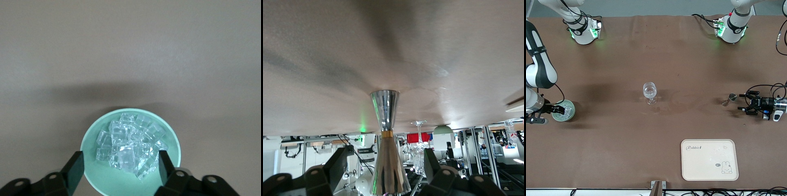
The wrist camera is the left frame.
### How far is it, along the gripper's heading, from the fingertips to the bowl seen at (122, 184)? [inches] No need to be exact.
3

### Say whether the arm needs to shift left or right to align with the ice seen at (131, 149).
right

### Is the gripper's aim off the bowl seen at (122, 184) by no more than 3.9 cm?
No.

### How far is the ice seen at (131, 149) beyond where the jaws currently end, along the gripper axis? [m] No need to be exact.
0.07

